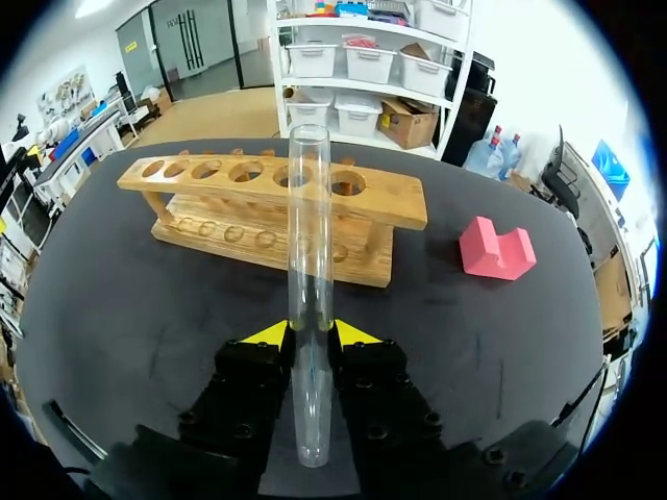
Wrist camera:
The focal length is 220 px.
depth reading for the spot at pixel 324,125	136 cm.
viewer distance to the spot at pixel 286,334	9 cm.
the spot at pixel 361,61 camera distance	90 cm.
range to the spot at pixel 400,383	6 cm.
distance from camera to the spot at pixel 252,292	17 cm.
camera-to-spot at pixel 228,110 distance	208 cm.
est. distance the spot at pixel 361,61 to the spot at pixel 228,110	183 cm.
